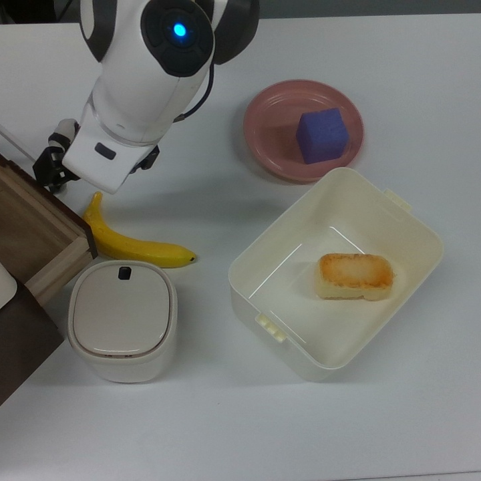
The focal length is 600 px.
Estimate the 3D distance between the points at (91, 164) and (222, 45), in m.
0.180
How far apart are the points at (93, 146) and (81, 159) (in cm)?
1.9
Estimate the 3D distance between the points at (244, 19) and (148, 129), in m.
0.148
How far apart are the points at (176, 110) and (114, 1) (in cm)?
11.0
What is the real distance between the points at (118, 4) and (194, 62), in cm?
9.5
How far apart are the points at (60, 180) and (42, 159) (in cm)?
3.9
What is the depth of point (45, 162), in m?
0.705
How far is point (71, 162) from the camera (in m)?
0.598
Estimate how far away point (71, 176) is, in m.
0.728
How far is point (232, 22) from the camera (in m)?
0.595
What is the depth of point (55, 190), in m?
0.768
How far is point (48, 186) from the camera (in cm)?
76.4
